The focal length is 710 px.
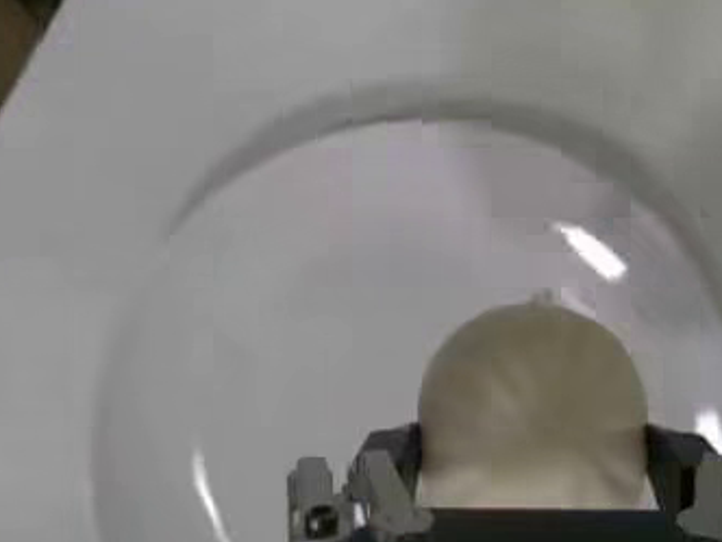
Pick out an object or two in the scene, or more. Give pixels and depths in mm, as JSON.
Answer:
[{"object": "plate", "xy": [340, 218], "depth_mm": 352}]

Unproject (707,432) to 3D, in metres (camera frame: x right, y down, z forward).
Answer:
(0.176, 0.082, 0.336)

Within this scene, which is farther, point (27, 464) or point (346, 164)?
point (27, 464)

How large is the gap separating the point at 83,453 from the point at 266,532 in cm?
9.9

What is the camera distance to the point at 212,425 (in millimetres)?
378

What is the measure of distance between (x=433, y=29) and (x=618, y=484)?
0.24 meters

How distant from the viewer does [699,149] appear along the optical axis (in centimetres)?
34.1

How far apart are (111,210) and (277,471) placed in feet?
0.50

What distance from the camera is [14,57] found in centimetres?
112.0

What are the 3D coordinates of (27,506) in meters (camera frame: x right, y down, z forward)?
(-0.165, 0.119, 0.396)

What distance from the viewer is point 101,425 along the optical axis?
1.234 feet

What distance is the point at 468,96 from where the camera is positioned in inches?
13.84

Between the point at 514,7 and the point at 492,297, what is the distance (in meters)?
0.14

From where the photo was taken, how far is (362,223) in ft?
1.16

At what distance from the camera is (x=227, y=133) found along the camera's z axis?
1.201 feet

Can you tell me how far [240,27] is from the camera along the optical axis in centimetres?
36.0

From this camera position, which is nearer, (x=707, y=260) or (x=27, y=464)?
(x=707, y=260)
